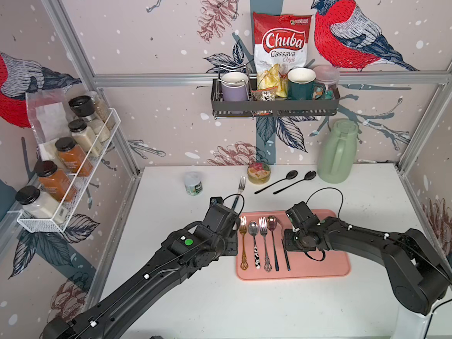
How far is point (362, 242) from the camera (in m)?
0.586
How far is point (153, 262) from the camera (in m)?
0.500
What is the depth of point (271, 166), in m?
1.239
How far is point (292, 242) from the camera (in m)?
0.864
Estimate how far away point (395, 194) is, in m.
1.149
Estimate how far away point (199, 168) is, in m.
1.251
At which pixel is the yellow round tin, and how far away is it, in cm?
(258, 173), 117.0 cm
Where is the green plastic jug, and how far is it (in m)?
(336, 158), 1.022 m
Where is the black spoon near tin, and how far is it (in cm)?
(293, 173), 120.3 cm
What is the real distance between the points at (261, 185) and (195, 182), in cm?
27.1
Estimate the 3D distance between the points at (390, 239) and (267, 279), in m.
0.468
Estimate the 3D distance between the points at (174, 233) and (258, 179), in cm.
63.6
